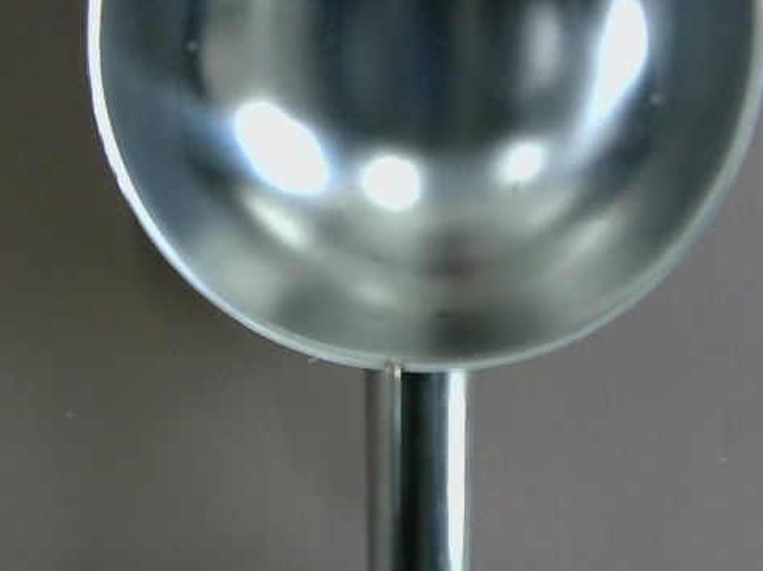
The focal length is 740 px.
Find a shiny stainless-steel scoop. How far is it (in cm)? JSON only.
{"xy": [426, 96], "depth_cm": 13.5}
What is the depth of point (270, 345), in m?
0.164
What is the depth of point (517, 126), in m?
0.134
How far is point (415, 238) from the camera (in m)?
0.132
